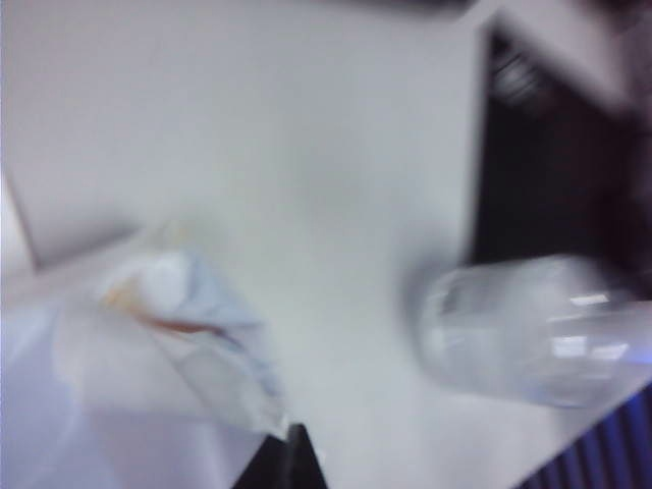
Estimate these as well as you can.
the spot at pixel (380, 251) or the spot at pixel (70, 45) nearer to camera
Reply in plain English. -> The spot at pixel (70, 45) is in front.
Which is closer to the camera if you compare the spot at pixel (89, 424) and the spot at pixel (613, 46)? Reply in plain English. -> The spot at pixel (89, 424), by the look of it.
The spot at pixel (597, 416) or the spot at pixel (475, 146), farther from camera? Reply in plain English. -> The spot at pixel (597, 416), it's more distant.
